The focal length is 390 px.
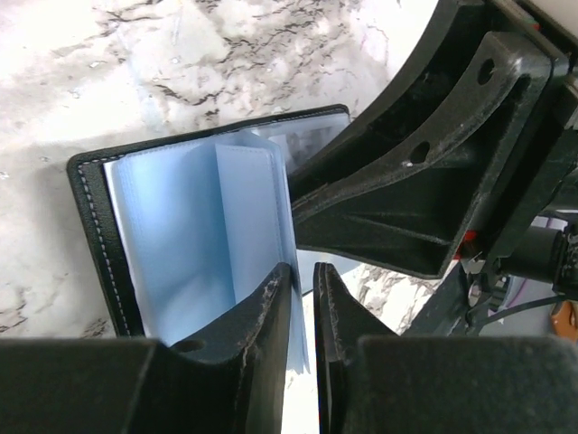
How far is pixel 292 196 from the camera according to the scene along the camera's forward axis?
7.52 inches

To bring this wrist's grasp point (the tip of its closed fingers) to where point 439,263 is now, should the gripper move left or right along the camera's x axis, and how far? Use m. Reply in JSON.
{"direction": "right", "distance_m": 0.059}

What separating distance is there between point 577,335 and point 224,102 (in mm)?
890

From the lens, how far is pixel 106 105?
0.150 meters

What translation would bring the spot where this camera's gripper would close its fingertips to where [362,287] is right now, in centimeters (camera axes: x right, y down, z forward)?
(4.7, 3.1, 13.0)

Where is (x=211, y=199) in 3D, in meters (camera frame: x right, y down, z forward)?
(-0.032, -0.007, 0.169)

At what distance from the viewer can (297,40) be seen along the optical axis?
0.205 metres

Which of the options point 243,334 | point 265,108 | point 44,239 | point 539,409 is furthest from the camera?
point 265,108

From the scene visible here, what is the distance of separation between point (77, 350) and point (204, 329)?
5.2cm

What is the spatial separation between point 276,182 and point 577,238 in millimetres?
374

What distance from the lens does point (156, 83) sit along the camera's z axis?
0.161 meters

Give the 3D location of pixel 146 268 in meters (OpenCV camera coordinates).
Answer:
(-0.053, 0.019, 0.153)

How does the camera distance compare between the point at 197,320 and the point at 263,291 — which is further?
the point at 197,320

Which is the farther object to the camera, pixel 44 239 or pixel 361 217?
pixel 361 217

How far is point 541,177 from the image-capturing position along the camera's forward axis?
126 mm

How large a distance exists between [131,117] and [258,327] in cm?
10.9

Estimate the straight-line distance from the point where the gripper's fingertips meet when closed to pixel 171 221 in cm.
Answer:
5.6

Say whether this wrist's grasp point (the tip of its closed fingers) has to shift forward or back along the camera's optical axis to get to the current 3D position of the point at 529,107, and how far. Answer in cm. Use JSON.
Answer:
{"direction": "back", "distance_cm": 3.8}

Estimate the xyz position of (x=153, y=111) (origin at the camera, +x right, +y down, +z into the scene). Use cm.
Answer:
(-5.4, -4.2, 16.2)

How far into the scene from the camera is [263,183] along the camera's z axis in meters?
0.149

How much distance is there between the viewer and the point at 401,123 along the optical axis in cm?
16.4

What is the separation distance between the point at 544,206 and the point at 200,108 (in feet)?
0.476

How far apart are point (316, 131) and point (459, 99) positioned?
0.096m

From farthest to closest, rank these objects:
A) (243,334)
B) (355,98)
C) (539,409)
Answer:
1. (355,98)
2. (243,334)
3. (539,409)

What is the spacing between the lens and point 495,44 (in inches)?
4.31

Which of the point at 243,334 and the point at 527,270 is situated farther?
the point at 527,270

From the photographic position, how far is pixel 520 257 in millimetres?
413
